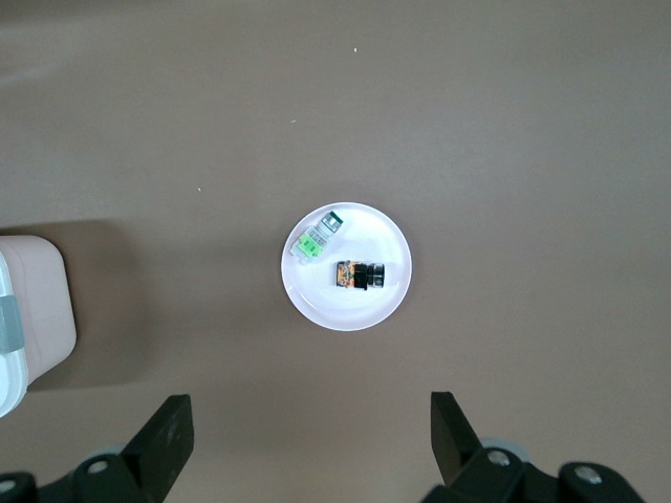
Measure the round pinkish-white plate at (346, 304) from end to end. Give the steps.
Real size ~ 18.8 cm
Edge pixels: (281, 266), (412, 266)
Size in the image = 412 - 281 = 131 px
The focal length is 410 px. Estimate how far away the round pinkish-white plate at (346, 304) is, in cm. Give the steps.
Depth = focal length * real size / size in the image = 410 * 18.8 / 131 = 58.8 cm
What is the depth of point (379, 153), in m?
0.575
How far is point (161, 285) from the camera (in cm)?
61.0
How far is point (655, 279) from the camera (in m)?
0.580
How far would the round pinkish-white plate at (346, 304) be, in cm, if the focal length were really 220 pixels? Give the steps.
Depth = focal length * real size / size in the image = 220 * 18.8 / 131 = 31.6 cm
